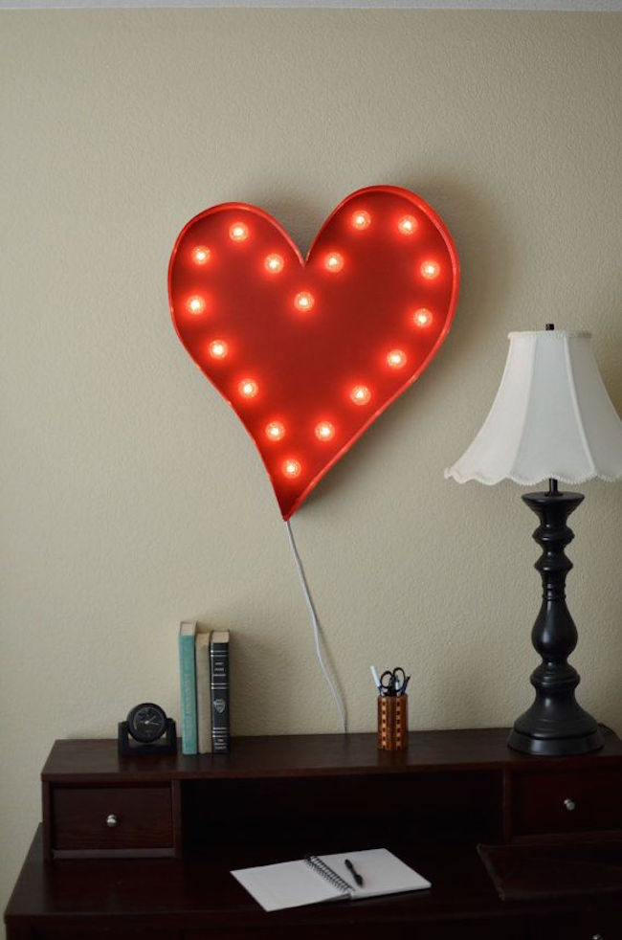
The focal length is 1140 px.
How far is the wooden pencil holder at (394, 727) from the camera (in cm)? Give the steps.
Endpoints: (393, 695), (392, 752)
Actual span ≈ 11.5 cm
Apparent span = √((393 − 392)² + (752 − 695)²) = 57 px
Distance = focal length × actual span / apparent span = 1140 × 11.5 / 57 = 230.0 cm
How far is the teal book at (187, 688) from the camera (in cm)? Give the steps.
Endpoints: (187, 621), (188, 755)
Actual span ≈ 27.0 cm
Apparent span = √((188 − 187)² + (755 − 621)²) = 134 px
Distance = focal length × actual span / apparent span = 1140 × 27.0 / 134 = 229.7 cm
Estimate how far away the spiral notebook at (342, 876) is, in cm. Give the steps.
Endpoints: (244, 890), (411, 868)
Actual span ≈ 30.6 cm
Apparent span = √((411 − 244)² + (890 − 868)²) = 168 px
Distance = focal length × actual span / apparent span = 1140 × 30.6 / 168 = 207.6 cm
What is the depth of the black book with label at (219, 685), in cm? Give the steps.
Endpoints: (219, 631), (219, 753)
Actual span ≈ 24.6 cm
Apparent span = 753 − 631 = 122 px
Distance = focal length × actual span / apparent span = 1140 × 24.6 / 122 = 229.9 cm
